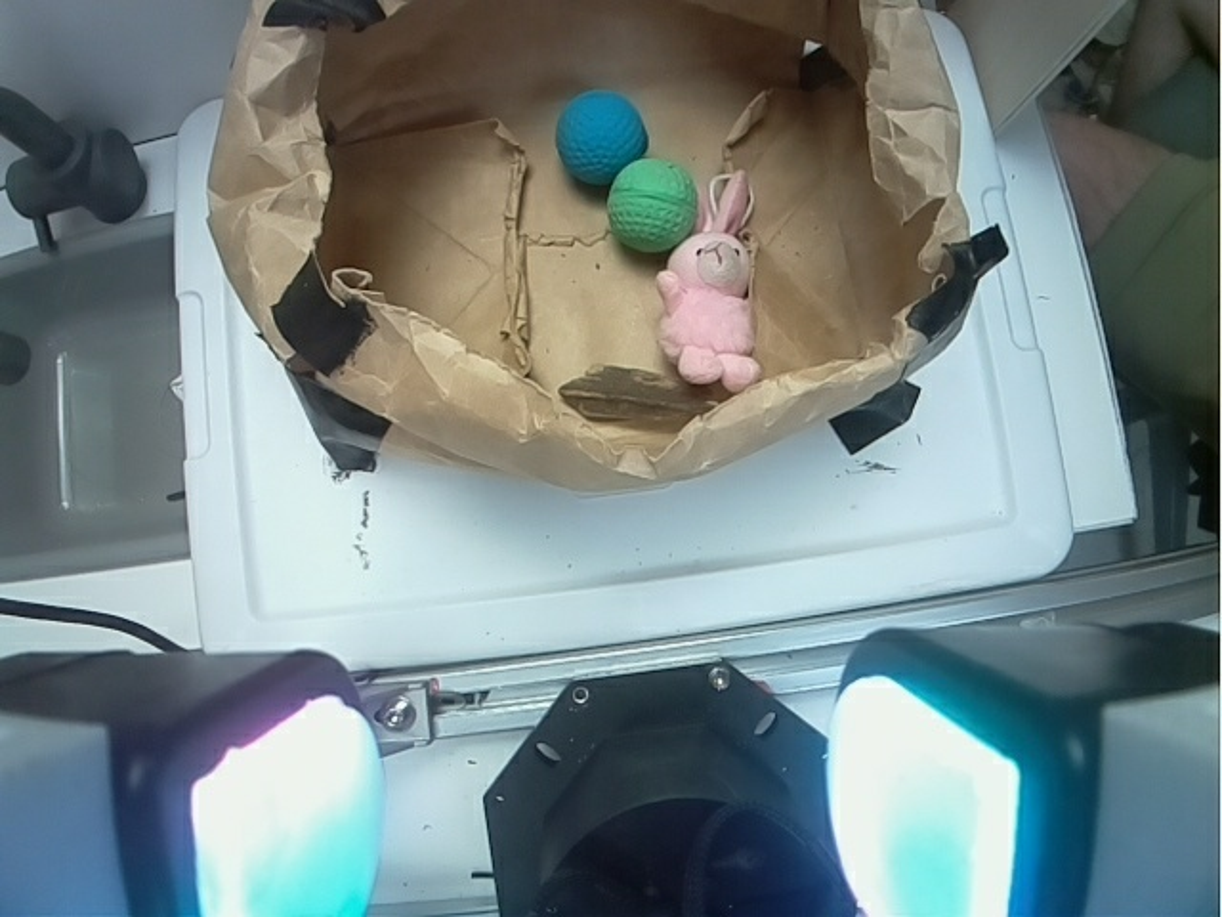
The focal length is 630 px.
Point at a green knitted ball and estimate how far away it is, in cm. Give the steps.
Location: (653, 203)
Endpoints: (653, 159), (653, 253)
Apparent span = 253 - 159 = 94 px
True span ≈ 3.9 cm
Distance = focal length * true span / apparent span = 630 * 3.9 / 94 = 26.1 cm
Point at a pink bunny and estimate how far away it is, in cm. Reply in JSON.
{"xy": [707, 304], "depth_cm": 26.8}
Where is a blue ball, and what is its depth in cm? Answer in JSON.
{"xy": [602, 140], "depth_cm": 27.2}
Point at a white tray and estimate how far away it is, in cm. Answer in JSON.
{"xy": [631, 545], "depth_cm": 28.8}
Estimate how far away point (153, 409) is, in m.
0.36
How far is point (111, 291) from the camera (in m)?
0.35
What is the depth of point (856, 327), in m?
0.29
